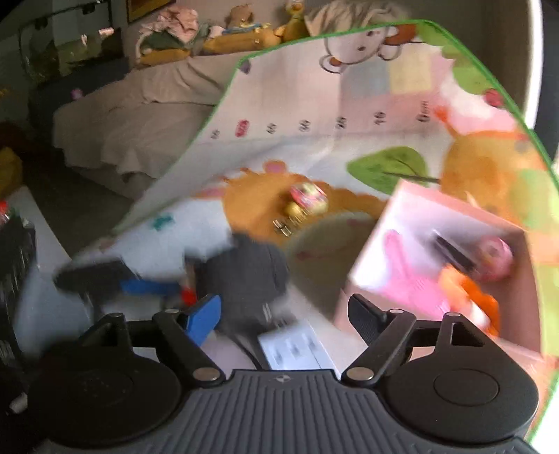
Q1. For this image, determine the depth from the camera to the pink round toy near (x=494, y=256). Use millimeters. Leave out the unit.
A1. 238

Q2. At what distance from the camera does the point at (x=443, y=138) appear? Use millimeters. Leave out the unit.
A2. 388

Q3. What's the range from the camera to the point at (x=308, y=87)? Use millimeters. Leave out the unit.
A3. 585

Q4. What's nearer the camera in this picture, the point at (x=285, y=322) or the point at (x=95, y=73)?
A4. point at (x=285, y=322)

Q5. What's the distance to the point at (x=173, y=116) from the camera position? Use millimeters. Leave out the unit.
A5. 1128

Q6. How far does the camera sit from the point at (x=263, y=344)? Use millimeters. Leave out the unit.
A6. 225

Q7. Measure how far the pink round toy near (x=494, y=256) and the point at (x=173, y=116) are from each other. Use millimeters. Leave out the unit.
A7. 1354

